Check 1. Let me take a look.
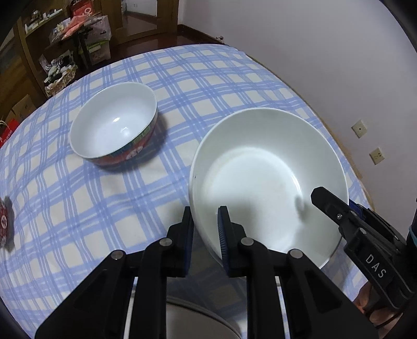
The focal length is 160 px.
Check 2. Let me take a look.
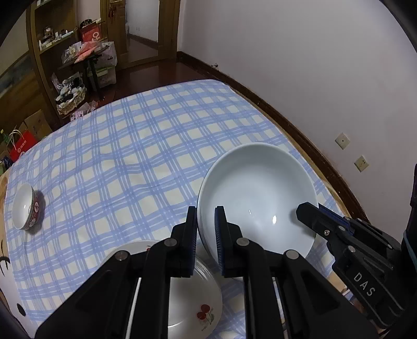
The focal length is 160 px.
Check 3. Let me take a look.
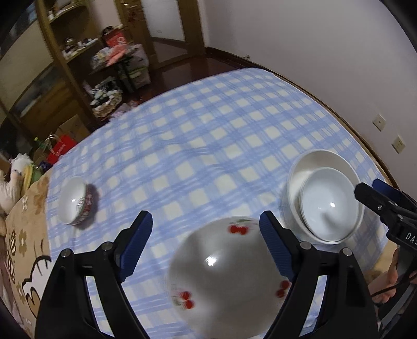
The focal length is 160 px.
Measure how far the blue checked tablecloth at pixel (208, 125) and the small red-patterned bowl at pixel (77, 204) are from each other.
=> approx. 37.0 centimetres
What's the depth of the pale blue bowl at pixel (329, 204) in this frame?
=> approx. 20.7 centimetres
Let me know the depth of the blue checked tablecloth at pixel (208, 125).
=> approx. 34.7 centimetres
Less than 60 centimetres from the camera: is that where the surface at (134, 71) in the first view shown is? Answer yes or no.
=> yes
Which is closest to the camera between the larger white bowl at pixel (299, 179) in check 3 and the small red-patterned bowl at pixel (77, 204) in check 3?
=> the larger white bowl
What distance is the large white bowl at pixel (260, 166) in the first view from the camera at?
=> approx. 17.5 centimetres
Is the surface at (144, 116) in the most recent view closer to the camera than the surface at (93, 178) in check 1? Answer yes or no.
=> no
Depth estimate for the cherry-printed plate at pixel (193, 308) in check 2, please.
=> approx. 17.3 centimetres
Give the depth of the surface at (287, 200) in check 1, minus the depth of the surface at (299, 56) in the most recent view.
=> -64.9 centimetres
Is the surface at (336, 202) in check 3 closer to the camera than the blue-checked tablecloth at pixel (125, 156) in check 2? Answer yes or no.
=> yes
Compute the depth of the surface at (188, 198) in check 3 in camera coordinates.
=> approx. 26.6 centimetres
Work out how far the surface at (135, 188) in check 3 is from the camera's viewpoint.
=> approx. 28.8 centimetres
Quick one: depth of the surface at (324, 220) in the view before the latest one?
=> approx. 10.2 centimetres
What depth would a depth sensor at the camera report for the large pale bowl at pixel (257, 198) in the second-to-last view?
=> approx. 15.3 centimetres
